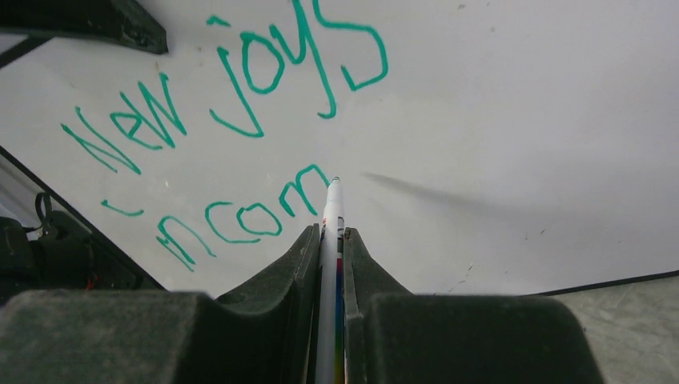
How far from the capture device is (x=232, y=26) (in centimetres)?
16.8

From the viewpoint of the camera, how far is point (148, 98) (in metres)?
0.20

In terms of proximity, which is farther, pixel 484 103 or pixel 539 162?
pixel 539 162

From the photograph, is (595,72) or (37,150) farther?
(37,150)

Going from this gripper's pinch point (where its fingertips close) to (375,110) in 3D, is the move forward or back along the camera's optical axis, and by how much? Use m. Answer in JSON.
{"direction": "forward", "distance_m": 0.041}

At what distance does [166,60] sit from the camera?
7.14 inches

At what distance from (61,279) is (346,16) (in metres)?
0.47

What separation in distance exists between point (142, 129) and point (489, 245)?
9.50 inches

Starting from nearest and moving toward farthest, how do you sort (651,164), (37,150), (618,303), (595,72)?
(595,72), (651,164), (37,150), (618,303)

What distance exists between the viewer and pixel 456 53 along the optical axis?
16.8 centimetres

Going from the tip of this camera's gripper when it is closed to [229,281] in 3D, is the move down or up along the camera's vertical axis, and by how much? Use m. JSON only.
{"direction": "down", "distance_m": 0.058}

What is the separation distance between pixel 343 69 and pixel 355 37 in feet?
0.06

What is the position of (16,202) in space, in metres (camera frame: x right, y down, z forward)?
(-0.517, 0.019, 0.539)

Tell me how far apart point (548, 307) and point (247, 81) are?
0.18 metres

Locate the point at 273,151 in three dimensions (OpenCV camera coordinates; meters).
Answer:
(-0.044, -0.024, 0.212)

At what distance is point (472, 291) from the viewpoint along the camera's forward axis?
0.907 ft

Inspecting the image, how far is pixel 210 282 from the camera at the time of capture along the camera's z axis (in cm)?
29.9

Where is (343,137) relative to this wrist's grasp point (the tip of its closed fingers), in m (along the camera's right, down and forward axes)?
(0.004, -0.050, 0.053)

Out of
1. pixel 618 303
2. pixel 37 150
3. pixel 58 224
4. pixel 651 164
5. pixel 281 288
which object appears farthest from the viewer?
pixel 58 224

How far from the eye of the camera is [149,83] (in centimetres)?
19.0

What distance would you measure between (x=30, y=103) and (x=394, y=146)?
0.22 m

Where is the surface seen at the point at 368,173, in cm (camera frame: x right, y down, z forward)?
(1.4, -1.1, 21.7)

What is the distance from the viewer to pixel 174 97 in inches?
7.64

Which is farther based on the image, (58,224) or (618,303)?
(58,224)

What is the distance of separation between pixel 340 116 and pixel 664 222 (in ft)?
0.73

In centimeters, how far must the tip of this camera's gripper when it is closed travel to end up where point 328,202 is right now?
2.2

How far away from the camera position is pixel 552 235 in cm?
23.8
